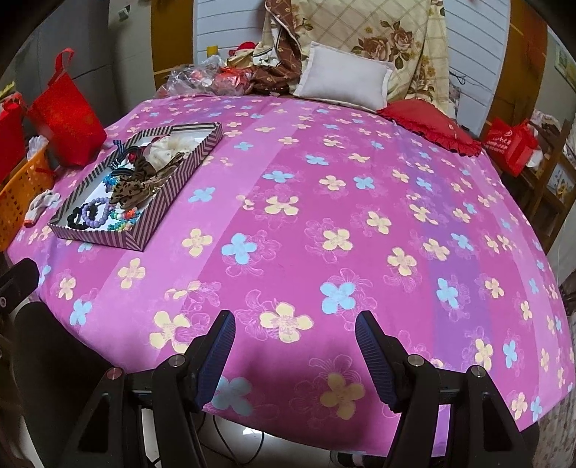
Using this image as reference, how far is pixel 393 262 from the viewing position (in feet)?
0.812

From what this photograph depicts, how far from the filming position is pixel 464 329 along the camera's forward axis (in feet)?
0.609

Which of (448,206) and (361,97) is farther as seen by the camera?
(361,97)

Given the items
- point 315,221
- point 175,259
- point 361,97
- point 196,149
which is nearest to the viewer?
point 175,259

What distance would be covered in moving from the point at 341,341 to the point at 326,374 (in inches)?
1.33

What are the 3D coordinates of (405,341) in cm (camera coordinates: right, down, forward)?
(11.3, 10.1, 18.0)

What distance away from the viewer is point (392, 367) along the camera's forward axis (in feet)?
0.213

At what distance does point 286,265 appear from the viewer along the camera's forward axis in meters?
0.236

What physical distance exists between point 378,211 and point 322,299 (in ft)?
0.558

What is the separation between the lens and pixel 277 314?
0.651 ft

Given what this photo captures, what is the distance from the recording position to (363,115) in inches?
26.61

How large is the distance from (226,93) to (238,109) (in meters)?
0.328

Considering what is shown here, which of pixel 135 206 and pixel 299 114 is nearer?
pixel 135 206

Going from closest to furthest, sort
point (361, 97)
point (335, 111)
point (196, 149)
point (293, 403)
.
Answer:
point (293, 403), point (196, 149), point (335, 111), point (361, 97)

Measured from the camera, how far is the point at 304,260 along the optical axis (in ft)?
0.794

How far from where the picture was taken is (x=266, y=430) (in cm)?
12.6

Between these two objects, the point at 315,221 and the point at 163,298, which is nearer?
the point at 163,298

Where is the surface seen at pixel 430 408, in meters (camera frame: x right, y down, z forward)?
(0.042, 0.049, 0.042)

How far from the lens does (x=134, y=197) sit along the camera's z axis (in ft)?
0.893

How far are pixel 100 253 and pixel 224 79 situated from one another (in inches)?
38.02

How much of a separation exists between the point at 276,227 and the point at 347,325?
0.139m

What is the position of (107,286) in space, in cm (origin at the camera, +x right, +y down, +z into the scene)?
(-21.1, 5.4, 20.0)

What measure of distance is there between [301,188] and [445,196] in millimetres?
291
